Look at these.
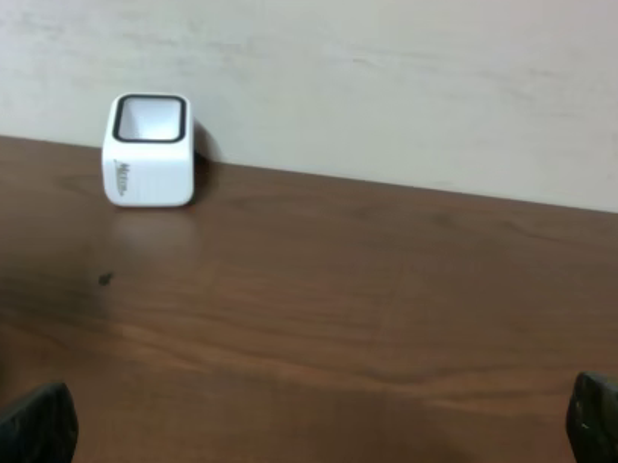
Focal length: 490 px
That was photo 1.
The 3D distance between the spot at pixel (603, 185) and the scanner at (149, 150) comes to 50 centimetres.
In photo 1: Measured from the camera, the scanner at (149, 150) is 47 centimetres away.
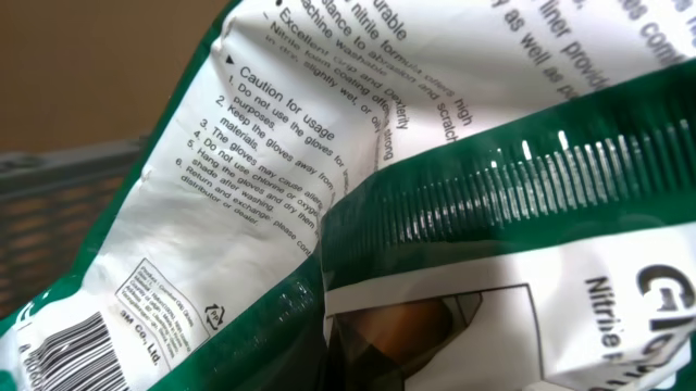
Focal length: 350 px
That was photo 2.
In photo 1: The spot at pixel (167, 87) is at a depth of 58 centimetres.
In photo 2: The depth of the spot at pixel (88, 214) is 40 centimetres.
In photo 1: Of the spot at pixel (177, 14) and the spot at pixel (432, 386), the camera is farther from the spot at pixel (177, 14).
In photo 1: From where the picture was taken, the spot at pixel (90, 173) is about 57 centimetres away.
